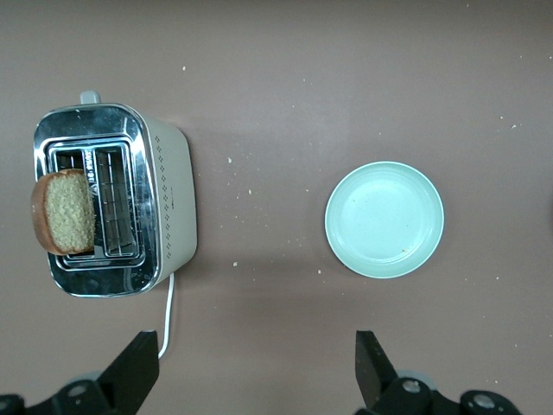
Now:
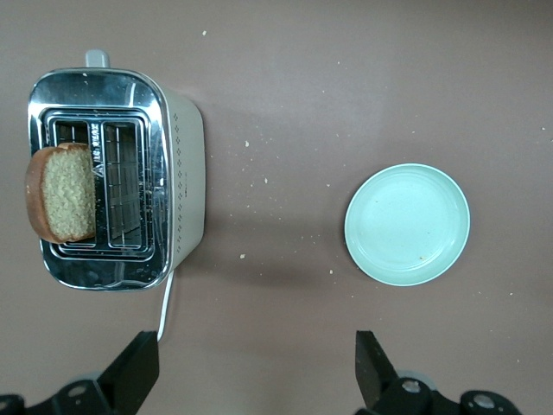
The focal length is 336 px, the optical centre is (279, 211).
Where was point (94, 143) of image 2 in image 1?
[88, 167]
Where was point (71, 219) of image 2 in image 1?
[72, 233]
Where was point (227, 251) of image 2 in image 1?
[221, 260]
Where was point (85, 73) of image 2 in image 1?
[77, 110]
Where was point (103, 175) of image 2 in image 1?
[97, 193]
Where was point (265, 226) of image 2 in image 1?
[254, 234]
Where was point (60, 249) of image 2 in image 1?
[65, 262]
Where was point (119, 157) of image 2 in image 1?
[112, 179]
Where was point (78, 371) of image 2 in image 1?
hidden
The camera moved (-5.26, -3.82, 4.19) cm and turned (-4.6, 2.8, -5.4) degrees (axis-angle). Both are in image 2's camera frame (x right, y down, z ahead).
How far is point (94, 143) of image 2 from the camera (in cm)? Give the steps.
Same point in image 1: (88, 167)
Lens distortion: small
Without the rotation = (88, 167) rotated by (4.6, -2.8, 5.4) degrees = (69, 118)
Disparity in x = 69 - 94 = -25 px
Pixels from centre = 69 - 279 = -210 px
Depth = (focal length · move right - pixels from centre · move ahead) / disparity = (336 · (-5.26) - (-210) · 4.19) / (-25) = (-1767.36 - (-879.9)) / (-25) = -887.46 / (-25) = 35.5 cm
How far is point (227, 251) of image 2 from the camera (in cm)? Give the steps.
Same point in image 1: (221, 260)
Lens distortion: small
Without the rotation = (221, 260) rotated by (4.6, -2.8, 5.4) degrees = (201, 227)
Disparity in x = 201 - 227 = -26 px
Pixels from centre = 201 - 279 = -78 px
Depth = (focal length · move right - pixels from centre · move ahead) / disparity = (336 · (-5.26) - (-78) · 4.19) / (-26) = (-1767.36 - (-326.82)) / (-26) = -1440.54 / (-26) = 55.4 cm
